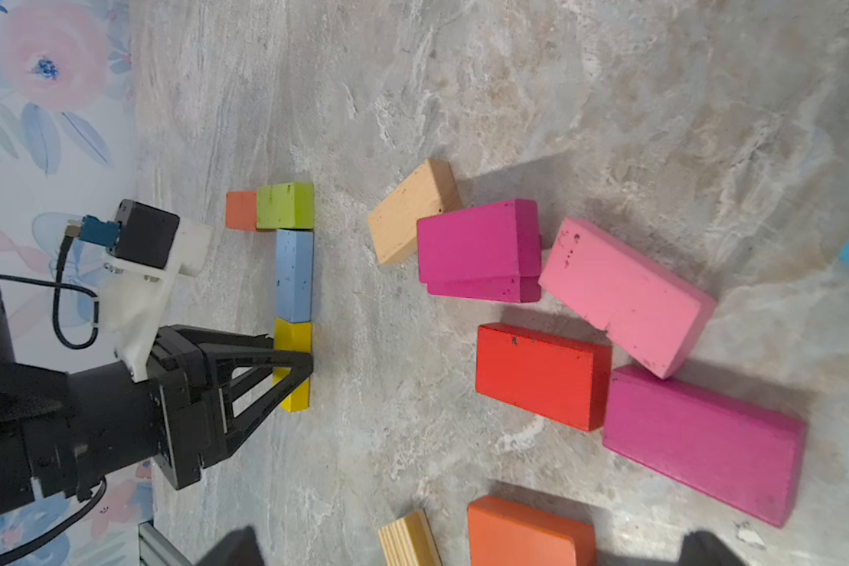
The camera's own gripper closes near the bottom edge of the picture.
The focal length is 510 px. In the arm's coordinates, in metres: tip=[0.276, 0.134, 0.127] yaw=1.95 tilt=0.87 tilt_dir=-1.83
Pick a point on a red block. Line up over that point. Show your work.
Red block: at (543, 373)
Spot straight below the gripper: (698, 436)
Gap right in the picture ≈ -0.063 m
Gap up in the picture ≈ 0.012 m
Picture right, in the arm's axes = (cos(yaw), sin(yaw)) = (cos(1.95), sin(1.95)) = (-0.370, 0.929)
Picture up, in the arm's axes = (-sin(yaw), cos(yaw)) = (-0.929, -0.370)
Move = gap right × picture right + gap up × picture up = -0.063 × (-0.370, 0.929) + 0.012 × (-0.929, -0.370) = (0.012, -0.063) m
New position = tip + move = (0.276, 0.134) + (0.012, -0.063) = (0.288, 0.071) m
Length of the move = √(0.012² + (-0.063)²) = 0.064 m
Lined up to begin with (within 0.02 m)? 0.064 ≥ 0.02, so no
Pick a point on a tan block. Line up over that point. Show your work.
Tan block: at (426, 194)
Spot straight below the gripper: (698, 436)
Gap right in the picture ≈ -0.134 m
Gap up in the picture ≈ 0.087 m
Picture right, in the arm's axes = (cos(yaw), sin(yaw)) = (cos(1.95), sin(1.95)) = (-0.370, 0.929)
Picture up, in the arm's axes = (-sin(yaw), cos(yaw)) = (-0.929, -0.370)
Move = gap right × picture right + gap up × picture up = -0.134 × (-0.370, 0.929) + 0.087 × (-0.929, -0.370) = (-0.031, -0.157) m
New position = tip + move = (0.276, 0.134) + (-0.031, -0.157) = (0.245, -0.023) m
Length of the move = √((-0.031)² + (-0.157)²) = 0.160 m
Lined up to begin with (within 0.02 m)? 0.160 ≥ 0.02, so no
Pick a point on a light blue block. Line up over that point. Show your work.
Light blue block: at (293, 242)
Spot straight below the gripper: (698, 436)
Gap right in the picture ≈ -0.277 m
Gap up in the picture ≈ 0.069 m
Picture right, in the arm's axes = (cos(yaw), sin(yaw)) = (cos(1.95), sin(1.95)) = (-0.370, 0.929)
Picture up, in the arm's axes = (-sin(yaw), cos(yaw)) = (-0.929, -0.370)
Move = gap right × picture right + gap up × picture up = -0.277 × (-0.370, 0.929) + 0.069 × (-0.929, -0.370) = (0.038, -0.283) m
New position = tip + move = (0.276, 0.134) + (0.038, -0.283) = (0.314, -0.149) m
Length of the move = √(0.038² + (-0.283)²) = 0.286 m
Lined up to begin with (within 0.02 m)? 0.286 ≥ 0.02, so no
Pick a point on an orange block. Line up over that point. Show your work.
Orange block: at (533, 551)
Spot straight below the gripper: (698, 436)
Gap right in the picture ≈ -0.070 m
Gap up in the picture ≈ -0.059 m
Picture right, in the arm's axes = (cos(yaw), sin(yaw)) = (cos(1.95), sin(1.95)) = (-0.370, 0.929)
Picture up, in the arm's axes = (-sin(yaw), cos(yaw)) = (-0.929, -0.370)
Move = gap right × picture right + gap up × picture up = -0.070 × (-0.370, 0.929) + (-0.059) × (-0.929, -0.370) = (0.081, -0.043) m
New position = tip + move = (0.276, 0.134) + (0.081, -0.043) = (0.357, 0.091) m
Length of the move = √(0.081² + (-0.043)²) = 0.092 m
Lined up to begin with (within 0.02 m)? 0.092 ≥ 0.02, so no
